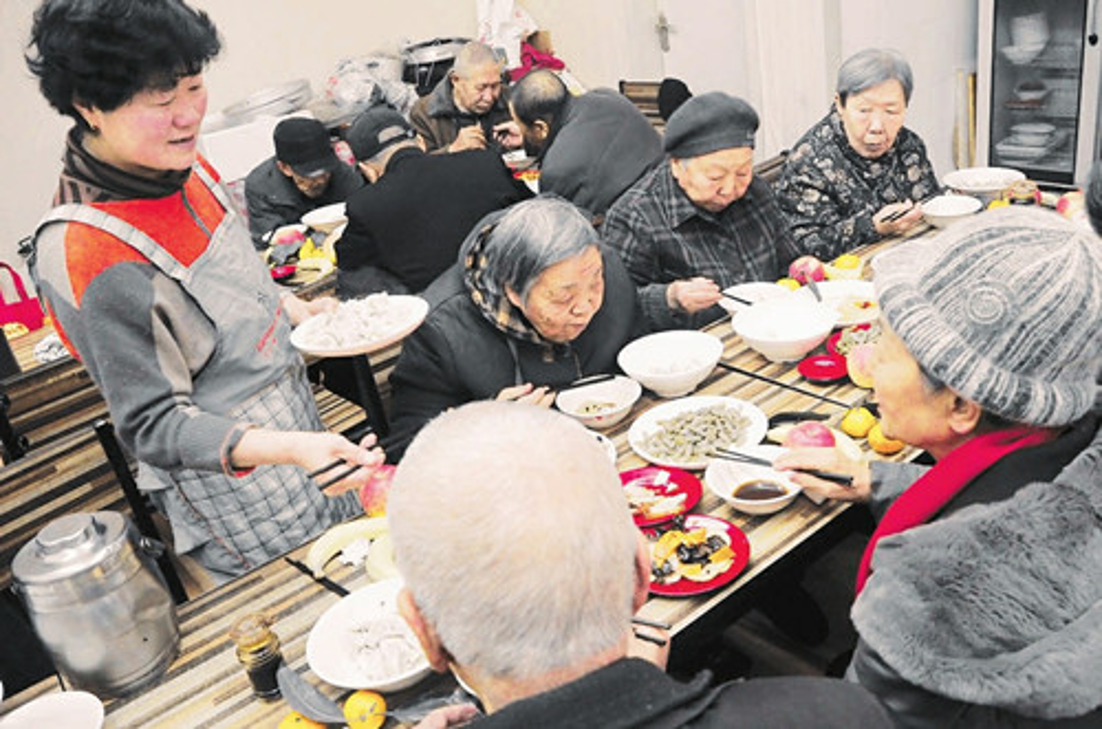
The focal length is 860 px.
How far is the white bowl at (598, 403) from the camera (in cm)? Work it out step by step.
Edge pixels: (559, 410), (642, 389)
Physical span: about 24.0 cm
Span in the image = sqrt((642 - 559)^2 + (410 - 389)^2) = 86 px
Depth = focal length * physical span / span in the image = 860 * 24.0 / 86 = 240.0 cm
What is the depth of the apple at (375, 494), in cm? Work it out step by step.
Edge pixels: (384, 464), (372, 516)
Physical span: about 12.5 cm
Span in the image = sqrt((384 - 372)^2 + (516 - 464)^2) = 53 px
Depth = focal length * physical span / span in the image = 860 * 12.5 / 53 = 202.8 cm
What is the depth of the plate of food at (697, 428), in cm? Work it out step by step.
Edge pixels: (627, 432), (767, 432)
Physical span: about 35.6 cm
Span in the image = 767 - 627 = 140 px
Depth = focal length * physical span / span in the image = 860 * 35.6 / 140 = 218.7 cm
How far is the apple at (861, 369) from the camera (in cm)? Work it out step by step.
Edge pixels: (862, 343), (862, 389)
Physical span: about 12.2 cm
Span in the image = 389 - 343 = 46 px
Depth = focal length * physical span / span in the image = 860 * 12.2 / 46 = 228.1 cm
